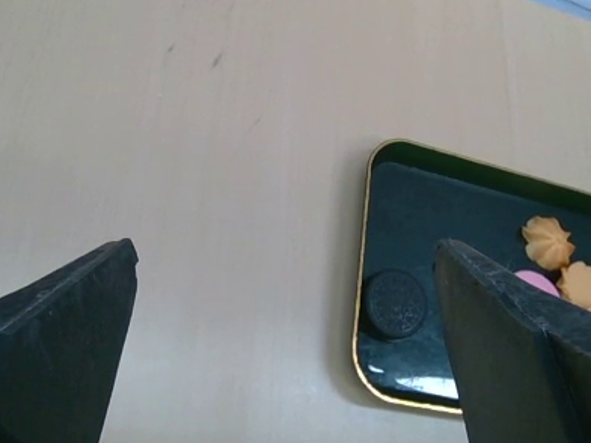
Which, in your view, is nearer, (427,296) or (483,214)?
(427,296)

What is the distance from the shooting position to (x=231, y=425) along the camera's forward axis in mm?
349

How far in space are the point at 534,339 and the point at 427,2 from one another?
0.477 meters

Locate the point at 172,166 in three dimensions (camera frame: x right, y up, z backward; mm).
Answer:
(-80, 36, -387)

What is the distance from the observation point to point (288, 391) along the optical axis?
365 millimetres

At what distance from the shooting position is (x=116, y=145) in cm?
38.0

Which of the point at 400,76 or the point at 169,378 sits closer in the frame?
the point at 169,378

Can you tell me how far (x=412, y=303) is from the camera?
1.290 ft

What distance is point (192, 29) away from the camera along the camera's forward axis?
1.394ft

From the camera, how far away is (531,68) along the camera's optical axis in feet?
1.707

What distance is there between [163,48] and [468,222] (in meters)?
0.257

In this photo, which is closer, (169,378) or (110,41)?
(169,378)

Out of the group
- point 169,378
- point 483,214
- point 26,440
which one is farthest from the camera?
point 483,214

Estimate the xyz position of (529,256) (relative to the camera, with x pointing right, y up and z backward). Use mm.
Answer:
(178, -27, -446)

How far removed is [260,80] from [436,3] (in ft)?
0.635

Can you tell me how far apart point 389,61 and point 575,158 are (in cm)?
18.4

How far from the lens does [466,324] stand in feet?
0.409

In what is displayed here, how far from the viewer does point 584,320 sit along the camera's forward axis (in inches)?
3.58

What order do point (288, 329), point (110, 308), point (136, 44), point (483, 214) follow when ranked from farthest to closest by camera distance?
1. point (483, 214)
2. point (136, 44)
3. point (288, 329)
4. point (110, 308)

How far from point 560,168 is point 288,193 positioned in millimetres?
245

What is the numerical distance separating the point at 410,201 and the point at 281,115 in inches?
4.49

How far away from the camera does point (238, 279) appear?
37.7 cm

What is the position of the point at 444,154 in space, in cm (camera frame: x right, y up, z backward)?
(11.1, 5.0, -43.5)
